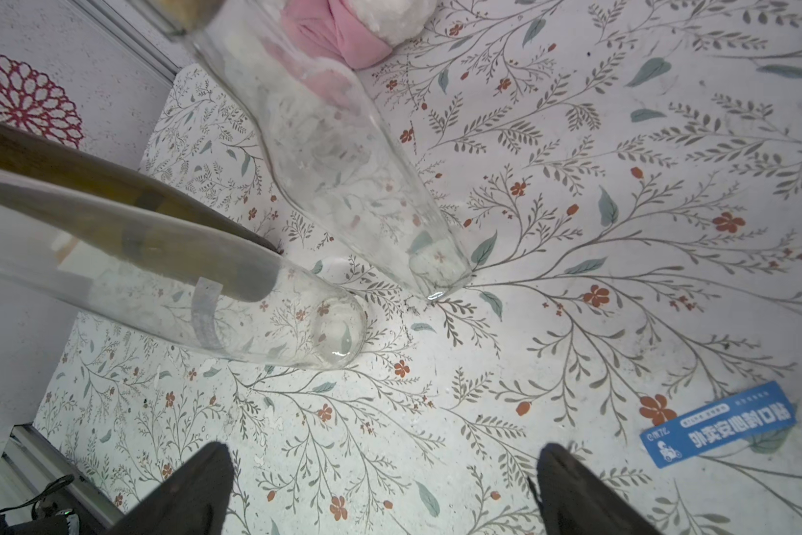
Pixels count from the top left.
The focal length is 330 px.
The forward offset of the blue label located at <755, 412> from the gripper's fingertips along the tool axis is 7.8 centimeters.
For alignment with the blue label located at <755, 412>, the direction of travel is right.
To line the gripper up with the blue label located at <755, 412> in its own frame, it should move 21.7 centimeters right and 6.5 centimeters down.
